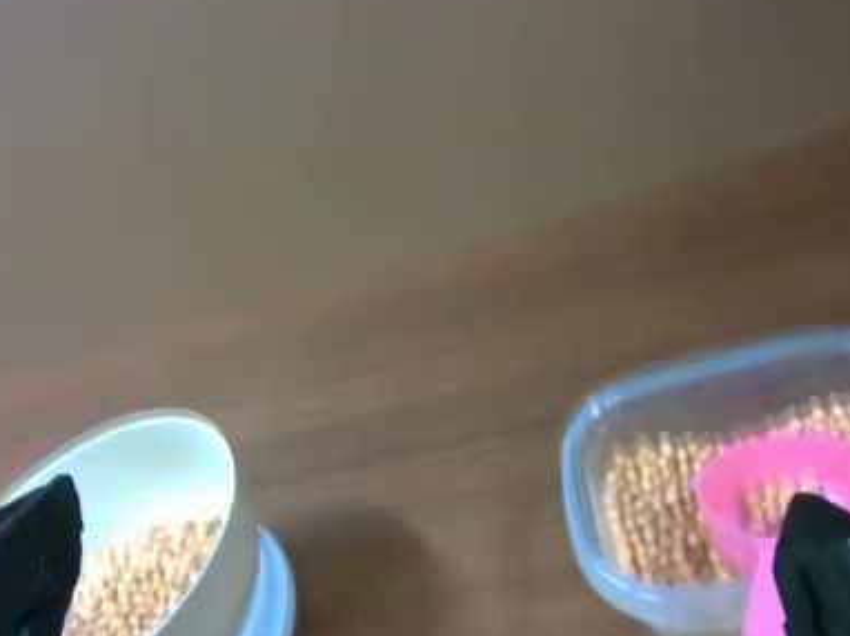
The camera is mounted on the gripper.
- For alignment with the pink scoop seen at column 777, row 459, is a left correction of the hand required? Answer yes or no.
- no
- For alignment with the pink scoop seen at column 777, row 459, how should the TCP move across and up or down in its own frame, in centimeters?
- right 15.2 centimeters, then down 14.1 centimeters
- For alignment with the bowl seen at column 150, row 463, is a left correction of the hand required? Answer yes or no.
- yes
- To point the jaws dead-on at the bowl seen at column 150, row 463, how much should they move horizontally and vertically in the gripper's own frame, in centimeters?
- left 16.2 centimeters, then down 20.5 centimeters
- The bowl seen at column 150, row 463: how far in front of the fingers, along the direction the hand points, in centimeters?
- 25.3 centimeters
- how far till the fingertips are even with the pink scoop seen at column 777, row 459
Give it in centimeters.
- 18.2 centimeters
